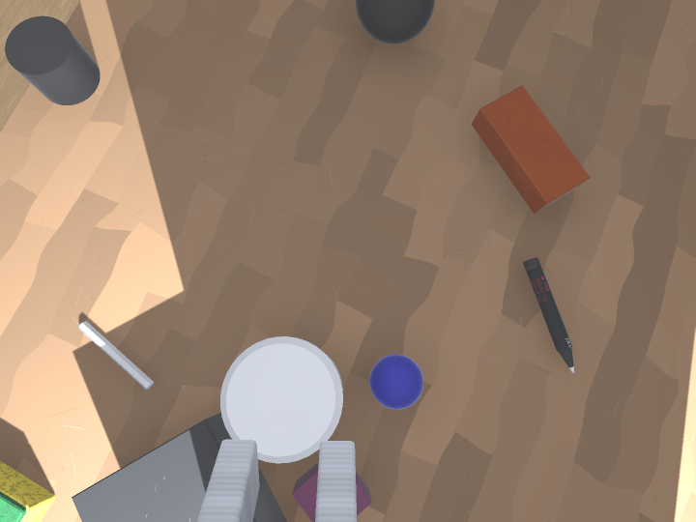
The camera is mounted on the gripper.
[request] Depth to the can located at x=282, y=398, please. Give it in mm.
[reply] 261
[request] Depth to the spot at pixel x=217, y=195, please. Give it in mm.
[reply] 411
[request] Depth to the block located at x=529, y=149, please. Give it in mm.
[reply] 393
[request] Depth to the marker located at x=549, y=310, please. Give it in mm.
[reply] 384
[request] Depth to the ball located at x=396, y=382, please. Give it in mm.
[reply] 344
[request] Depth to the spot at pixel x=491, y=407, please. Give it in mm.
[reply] 380
